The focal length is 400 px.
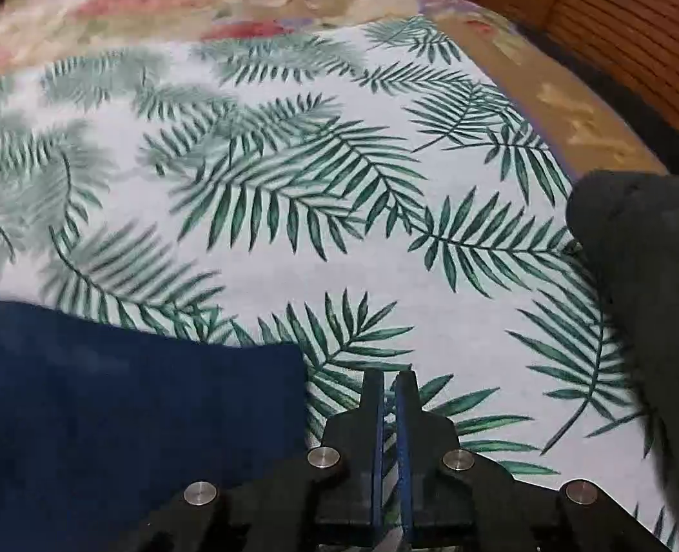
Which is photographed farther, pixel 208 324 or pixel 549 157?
pixel 549 157

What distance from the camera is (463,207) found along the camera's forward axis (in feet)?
0.745

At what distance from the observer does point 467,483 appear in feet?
0.209

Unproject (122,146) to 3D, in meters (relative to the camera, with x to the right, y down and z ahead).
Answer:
(-0.164, -0.095, 0.253)

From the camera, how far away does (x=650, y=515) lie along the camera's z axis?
105mm

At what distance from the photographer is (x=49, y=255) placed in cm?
18.2

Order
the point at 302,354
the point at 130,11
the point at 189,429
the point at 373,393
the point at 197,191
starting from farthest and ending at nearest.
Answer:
the point at 130,11
the point at 197,191
the point at 302,354
the point at 189,429
the point at 373,393

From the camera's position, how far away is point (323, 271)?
19.6 cm

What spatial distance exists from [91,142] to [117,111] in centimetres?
4.9

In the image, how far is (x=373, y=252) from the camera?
205 millimetres

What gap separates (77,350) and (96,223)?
9.0 centimetres

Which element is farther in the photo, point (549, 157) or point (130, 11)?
point (130, 11)

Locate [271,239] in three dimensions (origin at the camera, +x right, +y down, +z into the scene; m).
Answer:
(-0.036, -0.019, 0.207)

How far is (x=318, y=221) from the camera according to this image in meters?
0.217

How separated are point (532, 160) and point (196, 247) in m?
0.226

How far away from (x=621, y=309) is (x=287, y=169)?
20.6cm

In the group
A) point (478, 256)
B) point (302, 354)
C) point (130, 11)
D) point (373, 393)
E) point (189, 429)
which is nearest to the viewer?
point (373, 393)

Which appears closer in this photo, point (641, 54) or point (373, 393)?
point (373, 393)

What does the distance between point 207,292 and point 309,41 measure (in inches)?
13.87

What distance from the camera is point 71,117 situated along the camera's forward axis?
0.277 m

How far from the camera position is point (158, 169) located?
0.239 meters

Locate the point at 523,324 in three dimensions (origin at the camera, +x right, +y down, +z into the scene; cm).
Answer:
(8.8, 2.3, 17.6)

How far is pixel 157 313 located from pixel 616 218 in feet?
0.716
